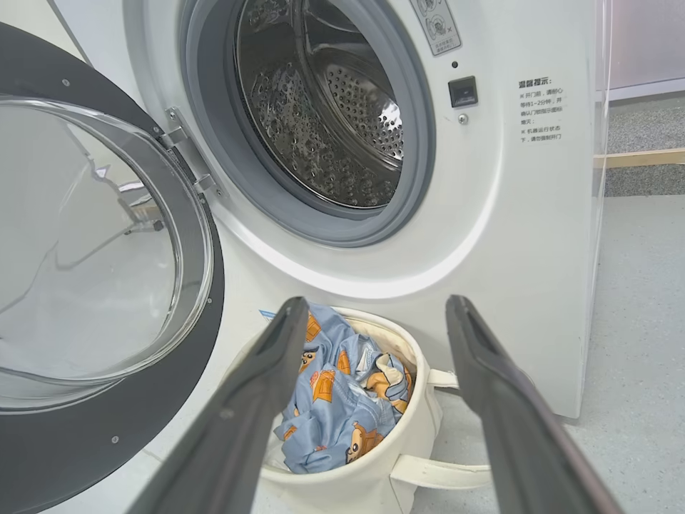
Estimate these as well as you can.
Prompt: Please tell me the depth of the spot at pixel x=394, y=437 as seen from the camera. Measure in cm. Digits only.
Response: 34.1

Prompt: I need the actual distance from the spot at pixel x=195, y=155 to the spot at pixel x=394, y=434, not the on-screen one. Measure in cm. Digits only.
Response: 44.5

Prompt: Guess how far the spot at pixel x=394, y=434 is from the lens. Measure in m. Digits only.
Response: 0.343

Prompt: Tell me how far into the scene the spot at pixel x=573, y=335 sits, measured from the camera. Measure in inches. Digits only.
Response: 14.0

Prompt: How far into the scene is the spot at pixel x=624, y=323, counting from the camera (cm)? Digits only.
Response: 55.5

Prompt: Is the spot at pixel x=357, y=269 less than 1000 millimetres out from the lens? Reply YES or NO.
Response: YES.

